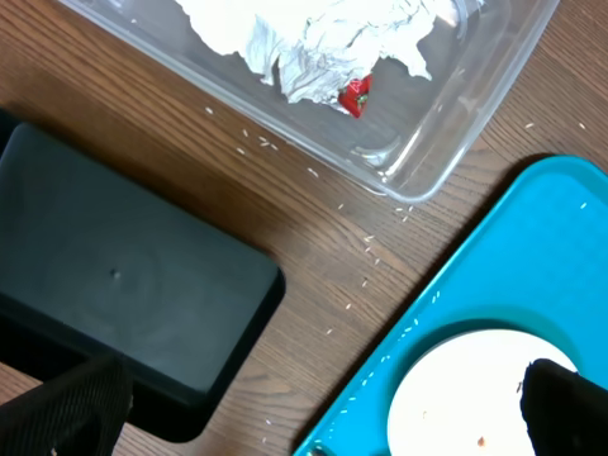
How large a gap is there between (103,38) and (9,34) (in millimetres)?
74

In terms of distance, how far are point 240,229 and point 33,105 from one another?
0.197 meters

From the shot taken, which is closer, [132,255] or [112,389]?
[112,389]

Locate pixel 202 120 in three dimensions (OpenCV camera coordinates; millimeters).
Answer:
(-84, -89, 348)

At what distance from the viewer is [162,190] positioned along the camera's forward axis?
0.360 metres

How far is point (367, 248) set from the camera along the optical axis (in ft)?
1.194

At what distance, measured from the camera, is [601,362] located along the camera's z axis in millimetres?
374

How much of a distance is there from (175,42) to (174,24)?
13 millimetres

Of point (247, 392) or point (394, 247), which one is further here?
point (247, 392)

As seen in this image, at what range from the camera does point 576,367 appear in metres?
0.376

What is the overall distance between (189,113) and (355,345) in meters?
0.251

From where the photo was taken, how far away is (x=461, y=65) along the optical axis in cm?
32.9

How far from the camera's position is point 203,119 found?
34.8 centimetres

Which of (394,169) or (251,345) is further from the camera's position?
(251,345)

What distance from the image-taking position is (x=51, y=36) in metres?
0.340

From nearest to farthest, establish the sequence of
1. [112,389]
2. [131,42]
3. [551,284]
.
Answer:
[112,389], [131,42], [551,284]

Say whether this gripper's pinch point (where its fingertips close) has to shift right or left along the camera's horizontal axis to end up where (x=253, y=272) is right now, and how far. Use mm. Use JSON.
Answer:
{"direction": "left", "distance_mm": 48}

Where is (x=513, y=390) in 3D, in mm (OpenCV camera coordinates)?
(196, 152, 370)

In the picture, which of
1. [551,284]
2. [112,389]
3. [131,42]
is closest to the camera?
[112,389]

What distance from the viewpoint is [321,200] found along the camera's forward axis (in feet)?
1.172

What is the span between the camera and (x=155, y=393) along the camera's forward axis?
0.391 meters

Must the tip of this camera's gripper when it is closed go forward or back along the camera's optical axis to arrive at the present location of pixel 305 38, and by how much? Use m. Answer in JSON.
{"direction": "forward", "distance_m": 0.204}

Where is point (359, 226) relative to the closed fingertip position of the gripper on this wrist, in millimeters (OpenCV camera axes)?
(44, -36, 265)

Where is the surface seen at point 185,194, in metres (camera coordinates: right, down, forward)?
(-0.101, -0.029, 0.360)

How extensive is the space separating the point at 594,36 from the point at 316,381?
38.8 centimetres

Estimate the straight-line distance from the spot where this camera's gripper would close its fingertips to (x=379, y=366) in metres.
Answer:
0.308

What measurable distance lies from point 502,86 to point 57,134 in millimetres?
374
